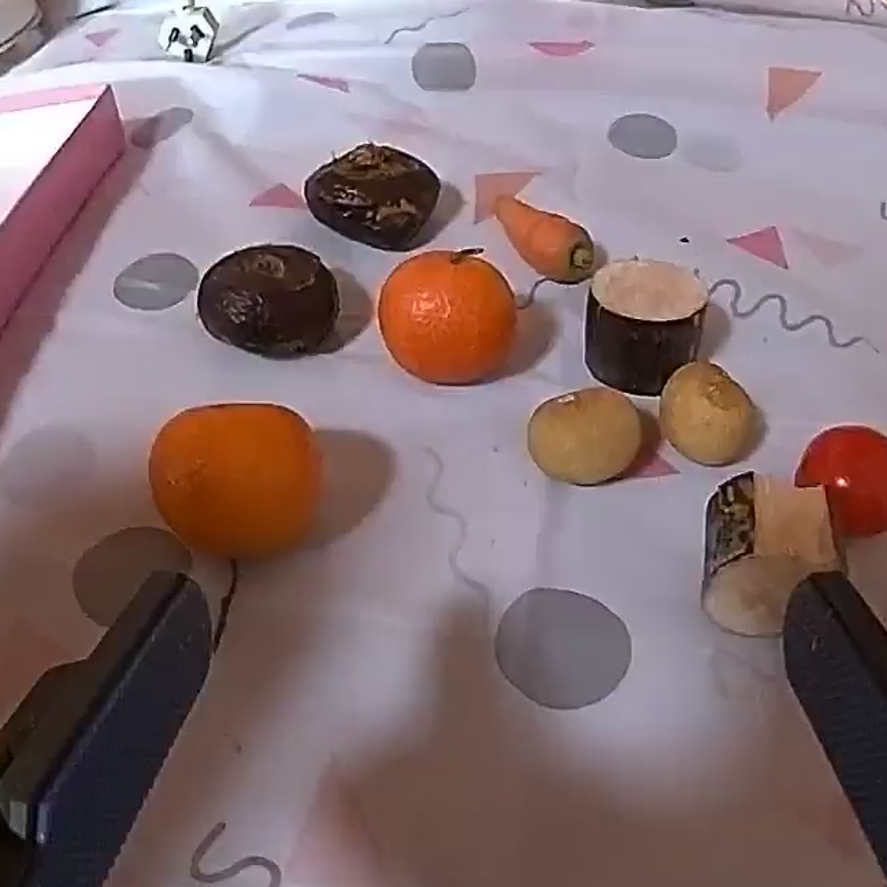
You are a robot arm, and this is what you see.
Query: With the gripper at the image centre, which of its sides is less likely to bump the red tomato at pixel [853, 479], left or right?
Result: Left.
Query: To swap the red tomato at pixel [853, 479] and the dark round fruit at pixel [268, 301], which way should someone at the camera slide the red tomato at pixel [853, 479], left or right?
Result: Left.
